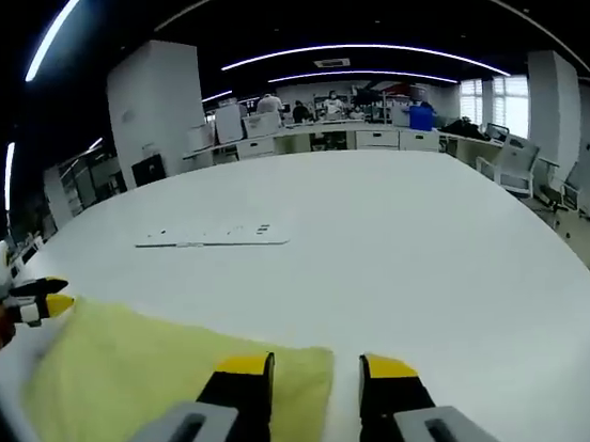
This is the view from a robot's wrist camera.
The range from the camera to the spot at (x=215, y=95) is 5.05 metres.
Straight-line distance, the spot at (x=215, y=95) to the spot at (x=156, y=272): 6.22 metres.
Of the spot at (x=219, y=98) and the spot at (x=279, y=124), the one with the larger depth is the spot at (x=219, y=98).
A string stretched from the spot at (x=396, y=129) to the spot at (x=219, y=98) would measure 5.06 metres.
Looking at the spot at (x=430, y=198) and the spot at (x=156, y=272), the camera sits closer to the spot at (x=156, y=272).
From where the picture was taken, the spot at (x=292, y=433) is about 0.08 metres away.
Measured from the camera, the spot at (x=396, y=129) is 1.79 metres away.
